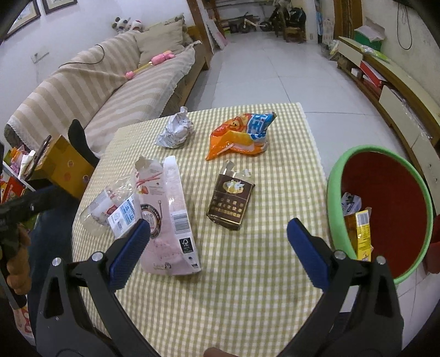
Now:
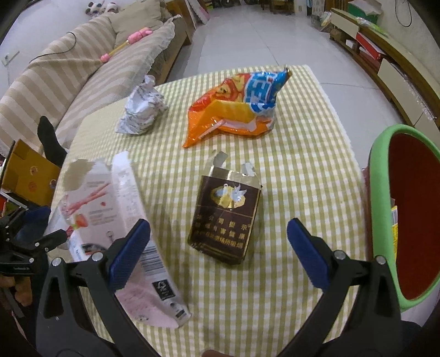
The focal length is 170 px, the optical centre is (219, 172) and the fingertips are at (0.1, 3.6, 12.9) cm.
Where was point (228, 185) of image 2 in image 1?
[234, 180]
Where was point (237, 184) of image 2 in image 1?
[239, 180]
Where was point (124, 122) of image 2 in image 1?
[163, 138]
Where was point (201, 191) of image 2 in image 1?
[217, 184]
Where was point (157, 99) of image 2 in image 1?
[189, 125]
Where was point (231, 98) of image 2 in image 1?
[239, 129]
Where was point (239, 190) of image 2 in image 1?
[240, 184]
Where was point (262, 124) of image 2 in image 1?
[258, 147]
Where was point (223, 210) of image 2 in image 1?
[229, 194]
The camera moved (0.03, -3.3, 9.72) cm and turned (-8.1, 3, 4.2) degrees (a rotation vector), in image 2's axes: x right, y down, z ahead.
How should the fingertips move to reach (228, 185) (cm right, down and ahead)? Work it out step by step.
In image 1: (234, 180)
Lens distortion: small
With the camera's turn undone = (234, 180) rotated by (8.1, -3, -4.2) degrees = (225, 155)
Parallax in y = 155 - 185 = -30 px
Pixels from centre = 155 - 172 = -17 px
Depth = (focal length * move down - pixels from centre * move ahead) / parallax = (170 * (-3.3) - (-17) * 9.72) / (-30) = (-561 - (-165.24)) / (-30) = -395.76 / (-30) = 13.2 cm
Right of the camera = (x - centre x) * depth / focal length = (228 - 219) * 13.2 / 170 = 0.7 cm
Down from the camera = (y - centre y) * depth / focal length = (185 - 172) * 13.2 / 170 = 1.0 cm
From the fingertips = (right, down, depth) - fingertips = (0.7, 1.0, 13.2) - (0.1, 3.6, 12.9) = (0.6, -2.6, 0.3) cm
Between the fingers? no
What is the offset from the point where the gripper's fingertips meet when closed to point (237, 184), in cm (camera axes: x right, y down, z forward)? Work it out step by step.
In image 1: (239, 180)
Lens distortion: small
With the camera's turn undone = (239, 180) rotated by (8.1, -3, -4.2) degrees = (230, 155)
Parallax in y = 155 - 184 = -29 px
Pixels from centre = 155 - 172 = -17 px
Depth = (focal length * move down - pixels from centre * move ahead) / parallax = (170 * (-3.3) - (-17) * 9.72) / (-29) = (-561 - (-165.24)) / (-29) = -395.76 / (-29) = 13.6 cm
Right of the camera = (x - centre x) * depth / focal length = (237 - 219) * 13.6 / 170 = 1.4 cm
Down from the camera = (y - centre y) * depth / focal length = (184 - 172) * 13.6 / 170 = 1.0 cm
From the fingertips = (right, down, depth) - fingertips = (1.4, 1.0, 13.6) - (0.1, 3.6, 12.9) = (1.3, -2.6, 0.7) cm
Between the fingers? no
